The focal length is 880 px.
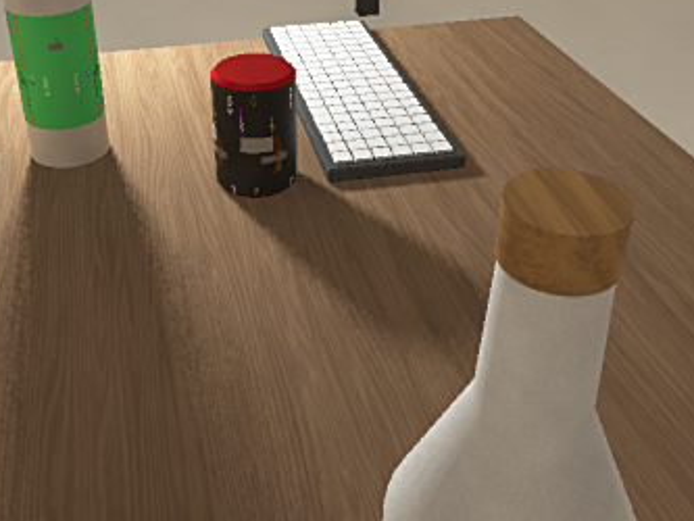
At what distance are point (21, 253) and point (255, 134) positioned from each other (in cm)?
21.4

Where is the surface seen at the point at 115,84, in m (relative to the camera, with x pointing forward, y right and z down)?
(0.957, -0.259, -0.197)

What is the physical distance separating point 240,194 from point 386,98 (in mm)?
218

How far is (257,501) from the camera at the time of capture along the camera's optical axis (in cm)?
51.2

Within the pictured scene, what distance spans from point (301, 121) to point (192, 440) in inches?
16.72

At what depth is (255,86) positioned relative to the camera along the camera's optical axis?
0.707 metres

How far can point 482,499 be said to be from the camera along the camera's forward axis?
24.5 centimetres

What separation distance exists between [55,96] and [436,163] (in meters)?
0.352

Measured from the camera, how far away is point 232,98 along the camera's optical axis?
71.3 centimetres

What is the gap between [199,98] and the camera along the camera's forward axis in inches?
36.63

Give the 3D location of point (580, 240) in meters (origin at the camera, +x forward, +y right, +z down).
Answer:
(0.201, 0.052, -0.005)

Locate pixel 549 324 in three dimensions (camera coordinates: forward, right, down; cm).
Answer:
(21.6, 4.8, 1.5)

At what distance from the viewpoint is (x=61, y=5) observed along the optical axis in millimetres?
718

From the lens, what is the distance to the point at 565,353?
0.723 feet

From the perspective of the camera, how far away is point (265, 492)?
1.696 ft

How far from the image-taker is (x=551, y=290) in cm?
21.0
